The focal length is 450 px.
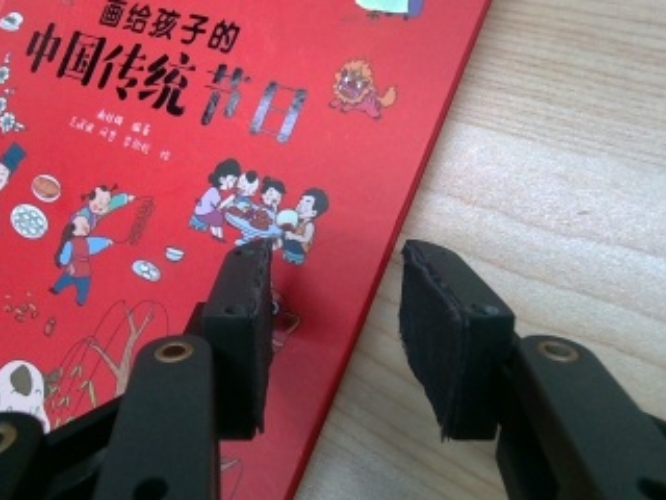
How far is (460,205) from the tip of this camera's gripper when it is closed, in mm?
36

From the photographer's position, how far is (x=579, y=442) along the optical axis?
5.3 centimetres

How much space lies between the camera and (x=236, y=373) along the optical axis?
0.07 meters

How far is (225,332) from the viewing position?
0.07 metres

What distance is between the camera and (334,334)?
9.9 centimetres

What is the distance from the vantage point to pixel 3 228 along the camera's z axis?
136 mm

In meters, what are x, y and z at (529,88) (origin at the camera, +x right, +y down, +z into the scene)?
(0.048, -0.039, 0.113)

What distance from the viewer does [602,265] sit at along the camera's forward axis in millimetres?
103

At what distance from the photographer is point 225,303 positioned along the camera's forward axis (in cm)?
7.2

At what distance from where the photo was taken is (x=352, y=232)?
0.329ft

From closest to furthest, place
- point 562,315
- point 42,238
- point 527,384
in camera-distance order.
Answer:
1. point 527,384
2. point 562,315
3. point 42,238

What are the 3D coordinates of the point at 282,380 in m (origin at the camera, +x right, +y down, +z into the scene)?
(-0.011, 0.029, 0.098)

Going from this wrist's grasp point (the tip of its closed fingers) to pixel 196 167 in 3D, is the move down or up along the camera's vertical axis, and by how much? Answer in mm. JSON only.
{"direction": "up", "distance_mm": 30}

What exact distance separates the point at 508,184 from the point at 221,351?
79 mm

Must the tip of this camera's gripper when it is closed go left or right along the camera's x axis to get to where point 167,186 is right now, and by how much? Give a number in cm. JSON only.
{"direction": "left", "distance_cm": 4.4}

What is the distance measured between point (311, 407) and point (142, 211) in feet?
0.22

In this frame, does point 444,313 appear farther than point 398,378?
No

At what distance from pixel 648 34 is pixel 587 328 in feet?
0.22

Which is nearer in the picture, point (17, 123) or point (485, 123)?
point (485, 123)

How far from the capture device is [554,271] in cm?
10.6

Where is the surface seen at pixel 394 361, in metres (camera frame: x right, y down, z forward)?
(0.015, 0.027, 0.112)

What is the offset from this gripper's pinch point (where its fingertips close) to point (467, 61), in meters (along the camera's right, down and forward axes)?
(0.033, -0.056, 0.004)

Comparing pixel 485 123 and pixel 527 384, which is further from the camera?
pixel 485 123

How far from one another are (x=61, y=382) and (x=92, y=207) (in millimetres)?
48

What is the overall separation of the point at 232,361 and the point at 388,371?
0.05m

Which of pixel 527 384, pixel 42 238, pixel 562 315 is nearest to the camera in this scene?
pixel 527 384

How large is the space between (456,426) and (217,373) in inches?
1.55
